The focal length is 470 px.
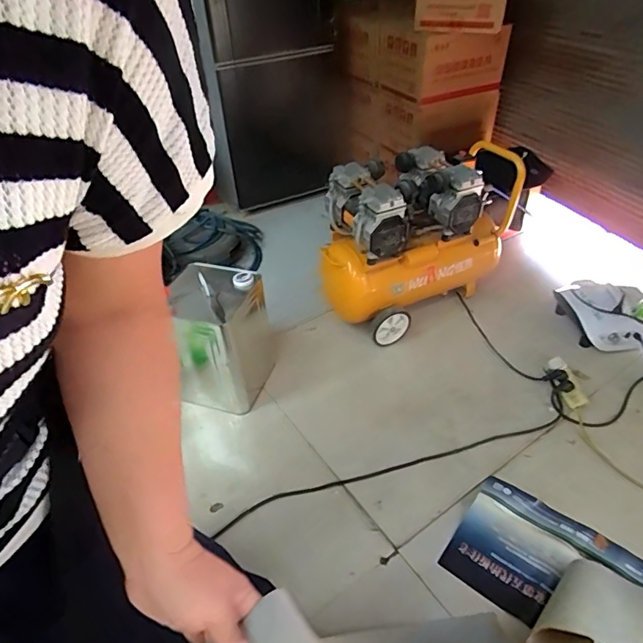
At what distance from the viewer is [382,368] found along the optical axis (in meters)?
1.539

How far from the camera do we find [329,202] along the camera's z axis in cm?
146.2

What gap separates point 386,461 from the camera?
1.239 m

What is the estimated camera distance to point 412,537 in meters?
1.077

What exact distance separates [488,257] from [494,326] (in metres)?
0.236

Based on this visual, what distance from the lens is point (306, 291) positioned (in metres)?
2.488

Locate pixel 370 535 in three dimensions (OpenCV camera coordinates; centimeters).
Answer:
(11.3, 49.5, 108.9)

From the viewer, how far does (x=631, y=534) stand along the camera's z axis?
1.047 m

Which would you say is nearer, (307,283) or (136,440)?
(136,440)

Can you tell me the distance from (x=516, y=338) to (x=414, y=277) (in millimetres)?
399

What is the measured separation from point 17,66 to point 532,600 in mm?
1163

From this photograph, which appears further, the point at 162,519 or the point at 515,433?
the point at 515,433

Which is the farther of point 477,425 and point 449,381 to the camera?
point 449,381

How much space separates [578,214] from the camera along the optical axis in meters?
1.823

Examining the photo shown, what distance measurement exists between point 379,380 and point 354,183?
1.999 ft

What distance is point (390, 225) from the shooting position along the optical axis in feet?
4.428

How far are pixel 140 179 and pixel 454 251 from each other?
141.6 centimetres

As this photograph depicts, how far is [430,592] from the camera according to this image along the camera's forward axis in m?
0.978

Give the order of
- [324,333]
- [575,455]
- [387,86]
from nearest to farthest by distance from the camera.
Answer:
[575,455], [324,333], [387,86]

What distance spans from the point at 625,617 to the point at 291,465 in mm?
768

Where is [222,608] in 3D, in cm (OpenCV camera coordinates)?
(-7.3, 20.9, 34.4)

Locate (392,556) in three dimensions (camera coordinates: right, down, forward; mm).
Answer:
(157, 522, 1048)

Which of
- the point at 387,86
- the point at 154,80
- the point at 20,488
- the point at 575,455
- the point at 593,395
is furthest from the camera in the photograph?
the point at 387,86
